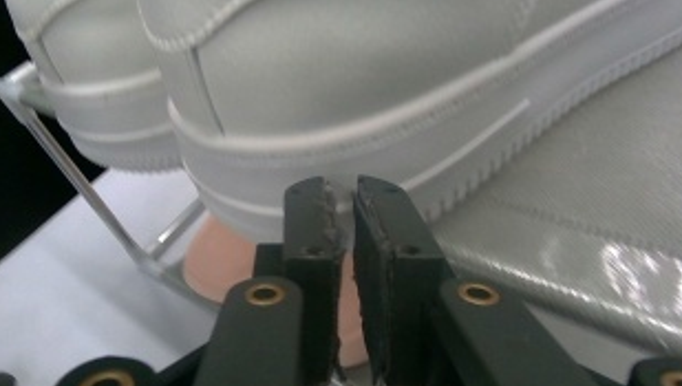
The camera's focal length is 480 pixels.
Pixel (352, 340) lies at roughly 292 millimeters from the camera.
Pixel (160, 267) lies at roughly 394 millimeters from the camera.
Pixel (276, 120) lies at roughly 115 millimeters from the camera.
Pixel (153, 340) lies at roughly 355 millimeters from the camera.
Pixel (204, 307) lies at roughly 365 millimeters from the camera.
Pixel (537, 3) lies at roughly 138 millimeters from the camera.
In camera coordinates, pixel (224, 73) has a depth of 124 millimeters.
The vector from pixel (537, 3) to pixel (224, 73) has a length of 89 millimeters.
